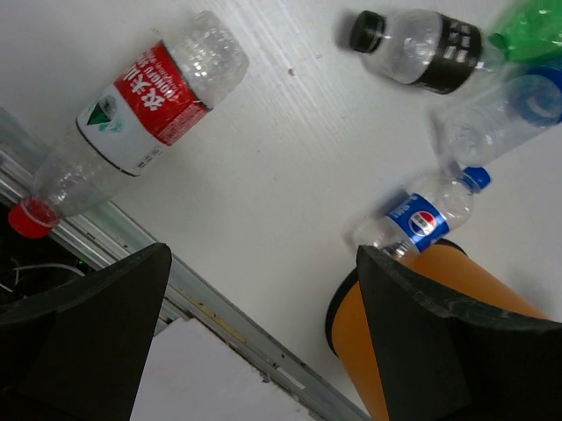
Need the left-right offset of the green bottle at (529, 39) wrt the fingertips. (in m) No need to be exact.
0.25 m to the right.
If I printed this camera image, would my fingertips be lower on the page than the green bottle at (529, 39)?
Yes.
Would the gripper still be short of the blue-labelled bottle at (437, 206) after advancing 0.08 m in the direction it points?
Yes.
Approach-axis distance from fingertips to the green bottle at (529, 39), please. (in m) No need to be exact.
Approx. 0.25 m.
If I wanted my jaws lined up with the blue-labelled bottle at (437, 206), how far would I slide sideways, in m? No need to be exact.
0.18 m to the right.
